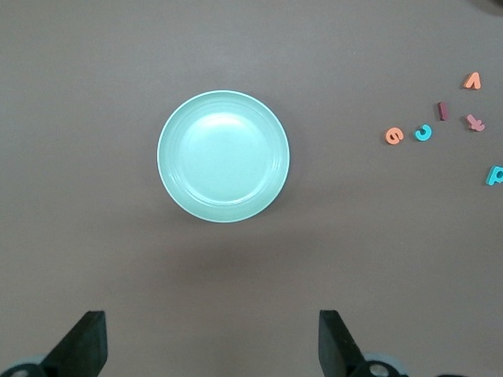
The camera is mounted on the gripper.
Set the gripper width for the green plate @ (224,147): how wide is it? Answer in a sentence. Edge to edge, the green plate @ (224,147) spans 20 centimetres.
